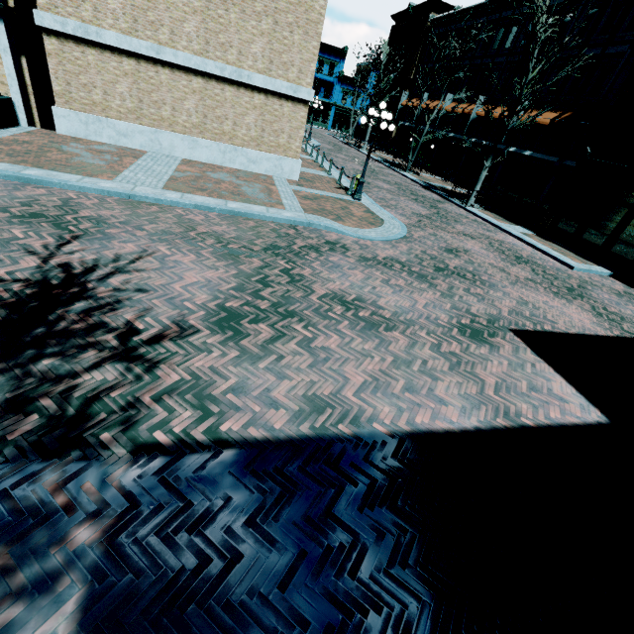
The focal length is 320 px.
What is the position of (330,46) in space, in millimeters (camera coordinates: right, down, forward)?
(2055, -41639, 48719)

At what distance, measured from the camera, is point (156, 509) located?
276cm

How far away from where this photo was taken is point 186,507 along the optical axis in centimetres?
283

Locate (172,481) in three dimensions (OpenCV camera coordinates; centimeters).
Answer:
(-135, 155, 298)

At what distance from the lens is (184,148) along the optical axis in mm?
13078

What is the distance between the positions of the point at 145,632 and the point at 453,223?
1672 centimetres

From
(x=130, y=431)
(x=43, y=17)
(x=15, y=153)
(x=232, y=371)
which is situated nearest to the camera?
(x=130, y=431)

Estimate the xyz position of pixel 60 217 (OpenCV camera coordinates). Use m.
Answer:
(-5.47, -2.13, 6.78)

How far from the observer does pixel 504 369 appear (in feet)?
19.1

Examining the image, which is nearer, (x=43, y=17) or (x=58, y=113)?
(x=43, y=17)

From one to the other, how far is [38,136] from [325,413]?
14256 millimetres

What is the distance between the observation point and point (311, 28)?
1179cm

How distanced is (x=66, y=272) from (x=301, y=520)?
5290mm

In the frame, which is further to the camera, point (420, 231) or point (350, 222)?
point (420, 231)

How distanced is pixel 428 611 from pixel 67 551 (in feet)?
9.48

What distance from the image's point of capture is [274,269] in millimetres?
7023

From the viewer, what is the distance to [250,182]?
12.4 meters

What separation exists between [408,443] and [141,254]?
5.89 metres

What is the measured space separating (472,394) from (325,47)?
6137 cm

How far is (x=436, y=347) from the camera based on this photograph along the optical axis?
19.5 ft

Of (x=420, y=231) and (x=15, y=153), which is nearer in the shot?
(x=15, y=153)

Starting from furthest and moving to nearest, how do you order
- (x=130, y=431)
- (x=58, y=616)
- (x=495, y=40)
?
(x=495, y=40), (x=130, y=431), (x=58, y=616)

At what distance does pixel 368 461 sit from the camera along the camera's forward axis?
11.9ft
